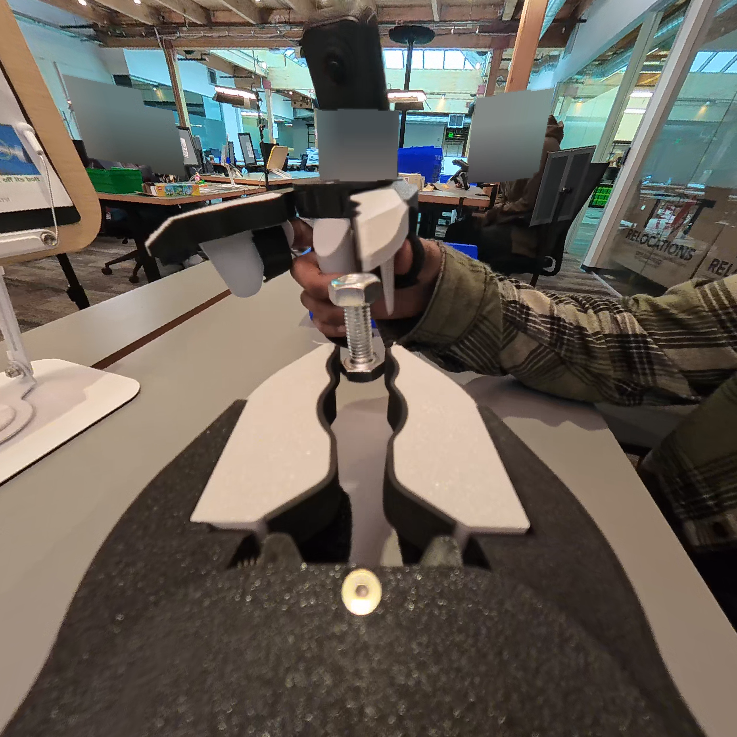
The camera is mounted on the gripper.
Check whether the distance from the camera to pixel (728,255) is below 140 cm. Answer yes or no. No.
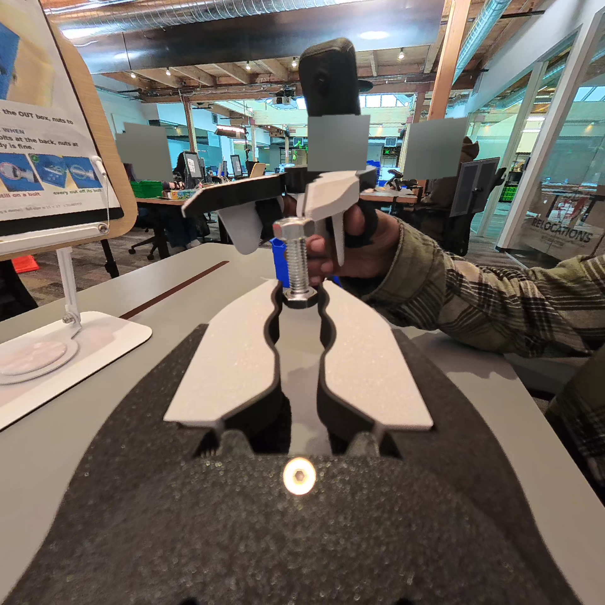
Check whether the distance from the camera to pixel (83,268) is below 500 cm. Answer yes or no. Yes.
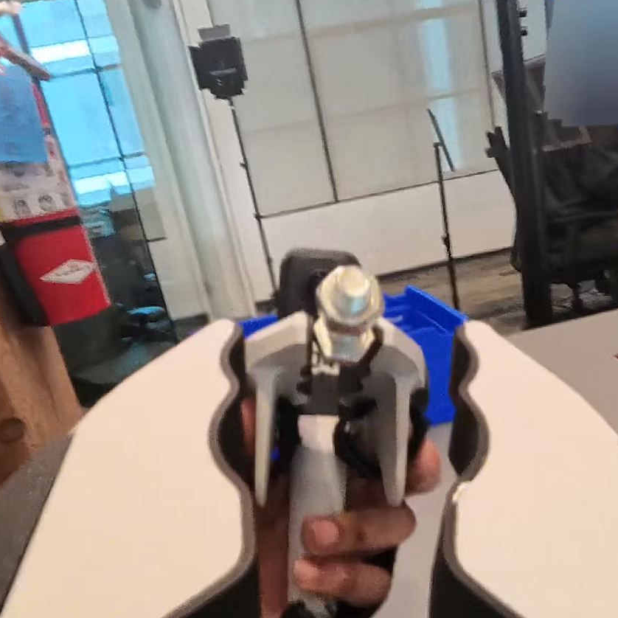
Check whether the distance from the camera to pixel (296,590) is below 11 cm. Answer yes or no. No.
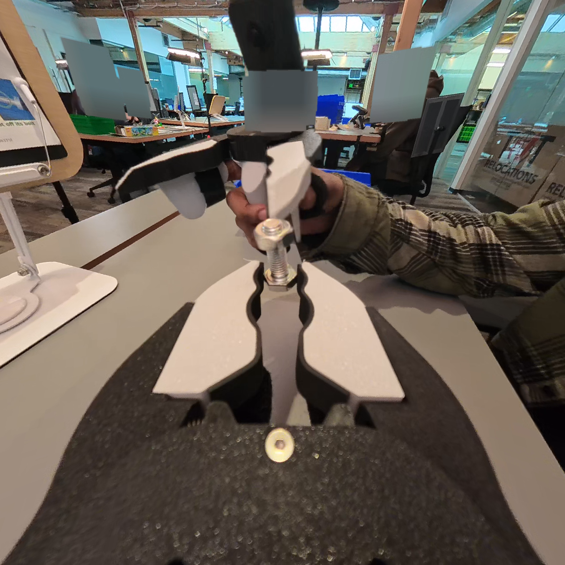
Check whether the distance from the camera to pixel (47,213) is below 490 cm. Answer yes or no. Yes.
